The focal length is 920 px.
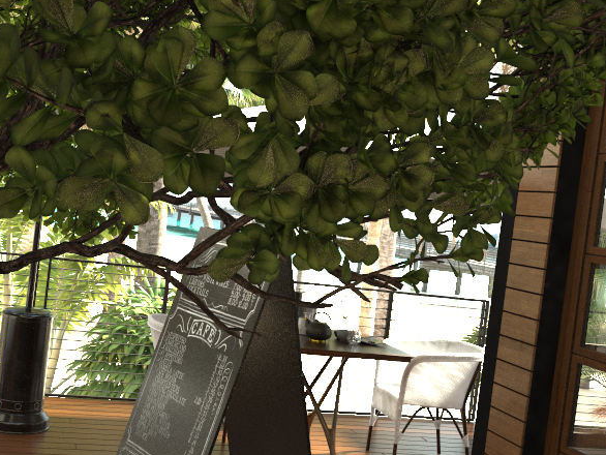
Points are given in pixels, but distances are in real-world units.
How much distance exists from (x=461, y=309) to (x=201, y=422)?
1703 inches

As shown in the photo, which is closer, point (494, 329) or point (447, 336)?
point (494, 329)

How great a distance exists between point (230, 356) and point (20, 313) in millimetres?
2179

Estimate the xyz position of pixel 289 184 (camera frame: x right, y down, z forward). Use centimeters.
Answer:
(-1, -3, 58)

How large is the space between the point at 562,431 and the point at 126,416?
3112 mm

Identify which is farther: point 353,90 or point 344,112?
point 344,112

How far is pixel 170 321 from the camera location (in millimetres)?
4273

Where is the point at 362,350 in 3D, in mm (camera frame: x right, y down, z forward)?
(351, 726, 5441)

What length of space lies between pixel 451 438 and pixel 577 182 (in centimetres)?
306

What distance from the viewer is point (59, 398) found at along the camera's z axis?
253 inches

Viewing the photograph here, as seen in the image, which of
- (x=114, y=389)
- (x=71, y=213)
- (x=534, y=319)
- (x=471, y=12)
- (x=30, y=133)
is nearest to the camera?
(x=30, y=133)

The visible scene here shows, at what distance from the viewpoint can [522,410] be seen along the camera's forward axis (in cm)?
424

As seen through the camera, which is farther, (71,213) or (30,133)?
(71,213)

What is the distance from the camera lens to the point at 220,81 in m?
0.43

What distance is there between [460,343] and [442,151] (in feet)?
16.6

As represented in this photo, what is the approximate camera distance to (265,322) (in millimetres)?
4006

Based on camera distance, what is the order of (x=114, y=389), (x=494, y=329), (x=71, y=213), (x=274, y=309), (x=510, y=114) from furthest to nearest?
(x=114, y=389)
(x=494, y=329)
(x=274, y=309)
(x=71, y=213)
(x=510, y=114)

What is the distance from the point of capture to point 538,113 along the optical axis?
124cm

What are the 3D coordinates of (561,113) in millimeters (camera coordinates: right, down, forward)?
(327, -145, 1175)

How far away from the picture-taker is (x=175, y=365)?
4.08 meters

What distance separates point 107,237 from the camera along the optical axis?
36.1 ft

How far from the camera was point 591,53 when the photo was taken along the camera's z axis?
3.82ft

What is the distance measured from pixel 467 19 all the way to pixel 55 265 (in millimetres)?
12077
